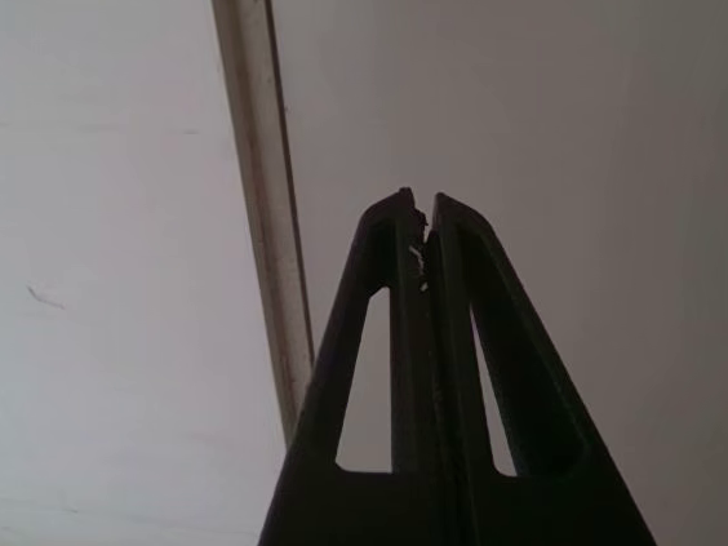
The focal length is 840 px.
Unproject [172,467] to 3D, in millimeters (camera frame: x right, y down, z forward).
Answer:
(-221, 225, 980)

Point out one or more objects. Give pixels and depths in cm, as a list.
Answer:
- grey-white panel [629, 105]: 62.1 cm

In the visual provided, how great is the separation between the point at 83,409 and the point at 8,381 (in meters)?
0.085

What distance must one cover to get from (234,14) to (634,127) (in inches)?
12.08

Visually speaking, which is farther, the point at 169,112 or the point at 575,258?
the point at 575,258

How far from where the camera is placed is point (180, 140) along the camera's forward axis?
666mm

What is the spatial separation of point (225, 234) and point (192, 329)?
134mm

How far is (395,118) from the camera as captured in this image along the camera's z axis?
65.9 centimetres

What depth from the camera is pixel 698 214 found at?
675 mm

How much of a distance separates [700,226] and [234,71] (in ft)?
1.270

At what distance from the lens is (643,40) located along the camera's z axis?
58.7 cm

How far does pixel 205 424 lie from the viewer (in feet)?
3.001

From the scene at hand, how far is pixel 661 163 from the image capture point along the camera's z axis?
649 millimetres

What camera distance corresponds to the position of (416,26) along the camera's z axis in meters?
0.605

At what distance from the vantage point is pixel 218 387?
86.9cm

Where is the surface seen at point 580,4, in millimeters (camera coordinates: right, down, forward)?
(147, -183, 576)

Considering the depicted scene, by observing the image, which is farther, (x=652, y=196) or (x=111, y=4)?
(x=652, y=196)

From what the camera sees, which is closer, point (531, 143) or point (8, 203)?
point (531, 143)
